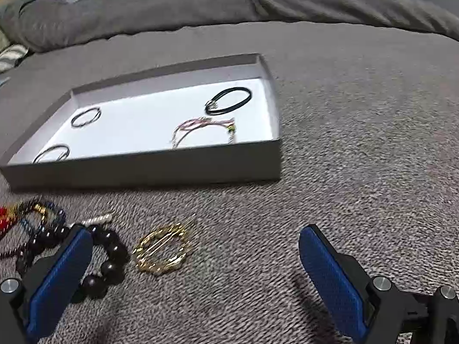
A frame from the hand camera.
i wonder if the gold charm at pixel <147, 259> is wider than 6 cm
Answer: no
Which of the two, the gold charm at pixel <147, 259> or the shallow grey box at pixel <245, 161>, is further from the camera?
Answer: the shallow grey box
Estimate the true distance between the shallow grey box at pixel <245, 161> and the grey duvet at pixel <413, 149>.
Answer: 16.2 cm
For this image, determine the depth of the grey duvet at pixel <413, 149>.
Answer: 17.9 cm
